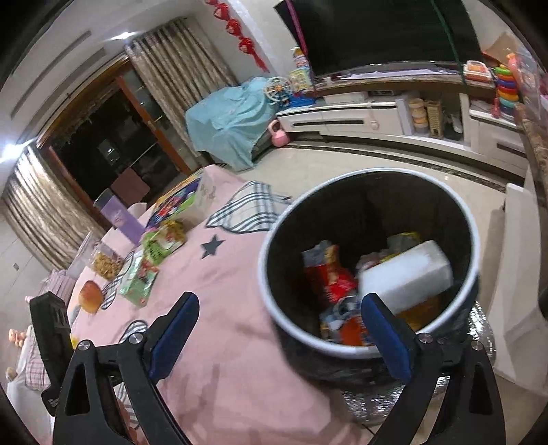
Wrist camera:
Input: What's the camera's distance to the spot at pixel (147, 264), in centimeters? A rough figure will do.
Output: 34 cm
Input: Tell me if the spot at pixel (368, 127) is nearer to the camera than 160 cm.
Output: Yes
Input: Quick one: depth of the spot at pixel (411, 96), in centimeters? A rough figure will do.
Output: 76 cm
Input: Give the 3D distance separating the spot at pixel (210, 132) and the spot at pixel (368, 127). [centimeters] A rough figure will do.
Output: 149 cm
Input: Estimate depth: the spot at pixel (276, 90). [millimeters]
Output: 1507 mm
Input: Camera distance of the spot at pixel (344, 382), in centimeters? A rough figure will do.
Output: 10 cm
